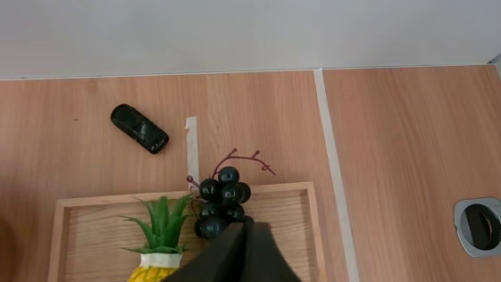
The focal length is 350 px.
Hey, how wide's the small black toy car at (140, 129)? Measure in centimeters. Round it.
3
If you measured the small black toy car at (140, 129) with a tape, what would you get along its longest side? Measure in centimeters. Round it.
7
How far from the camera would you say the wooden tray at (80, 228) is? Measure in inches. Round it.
14
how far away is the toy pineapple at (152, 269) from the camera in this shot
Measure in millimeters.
300
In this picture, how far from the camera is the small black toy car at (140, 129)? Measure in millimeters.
378
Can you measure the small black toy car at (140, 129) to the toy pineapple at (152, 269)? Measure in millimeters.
153
